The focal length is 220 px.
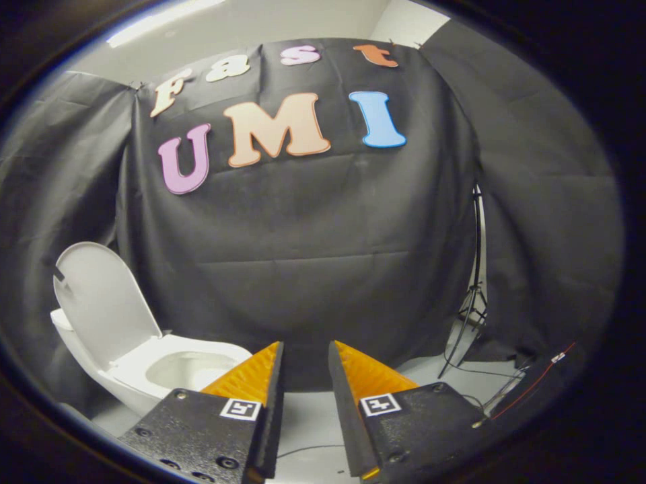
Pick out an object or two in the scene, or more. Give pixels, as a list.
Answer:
- white toilet (141, 376)
- thin black stand (473, 295)

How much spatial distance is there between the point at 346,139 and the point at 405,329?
942 mm

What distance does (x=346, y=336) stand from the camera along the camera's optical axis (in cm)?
82.4

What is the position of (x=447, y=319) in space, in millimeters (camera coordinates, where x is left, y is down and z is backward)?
(-681, 470, -951)

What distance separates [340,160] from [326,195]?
0.165 meters

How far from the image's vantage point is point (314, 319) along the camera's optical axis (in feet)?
2.648

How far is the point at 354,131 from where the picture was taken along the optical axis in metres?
0.722

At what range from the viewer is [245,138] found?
0.708m

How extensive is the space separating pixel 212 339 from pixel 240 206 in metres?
0.707

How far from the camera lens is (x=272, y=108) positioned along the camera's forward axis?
2.251 feet

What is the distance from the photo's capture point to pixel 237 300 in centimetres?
79.8

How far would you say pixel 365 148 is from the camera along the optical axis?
73.6 cm

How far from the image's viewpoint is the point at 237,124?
693mm

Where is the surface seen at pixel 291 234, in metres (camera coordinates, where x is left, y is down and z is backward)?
(0.112, -0.032, -0.772)

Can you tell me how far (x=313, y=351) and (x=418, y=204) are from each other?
2.673 feet
